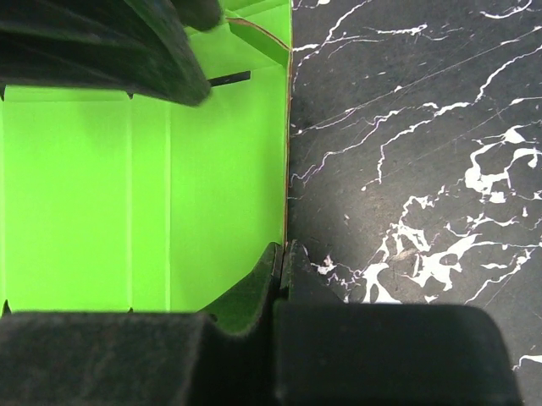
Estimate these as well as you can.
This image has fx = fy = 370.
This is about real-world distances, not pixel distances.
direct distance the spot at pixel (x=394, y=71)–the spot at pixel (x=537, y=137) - 3.3 inches
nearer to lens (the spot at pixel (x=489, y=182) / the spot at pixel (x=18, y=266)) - the spot at pixel (x=489, y=182)
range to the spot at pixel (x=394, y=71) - 7.8 inches
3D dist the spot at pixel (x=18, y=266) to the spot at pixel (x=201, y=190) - 4.8 inches
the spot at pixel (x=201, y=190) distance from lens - 7.7 inches
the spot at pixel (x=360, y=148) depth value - 7.8 inches
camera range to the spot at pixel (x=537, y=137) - 7.1 inches
